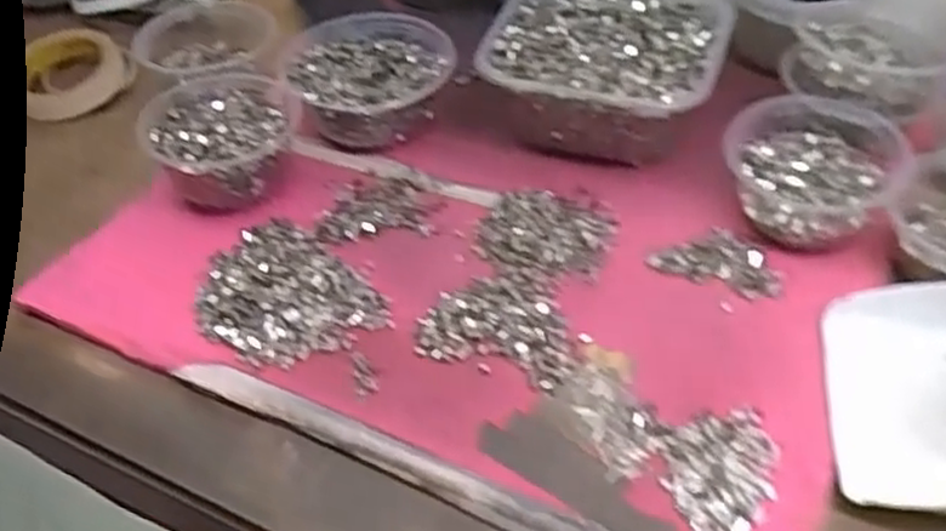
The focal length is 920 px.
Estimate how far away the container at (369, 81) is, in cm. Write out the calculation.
Endpoints: (281, 68), (456, 68)
Physical size ≈ 14.2 cm
Apparent size = 456 - 281 = 175 px
Distance from the camera = focal length · physical size / apparent size = 920 · 14.2 / 175 = 74.7 cm
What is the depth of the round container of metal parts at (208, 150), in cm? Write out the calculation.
Endpoints: (135, 127), (298, 127)
Physical size ≈ 12.3 cm
Apparent size = 298 - 135 = 163 px
Distance from the camera = focal length · physical size / apparent size = 920 · 12.3 / 163 = 69.4 cm
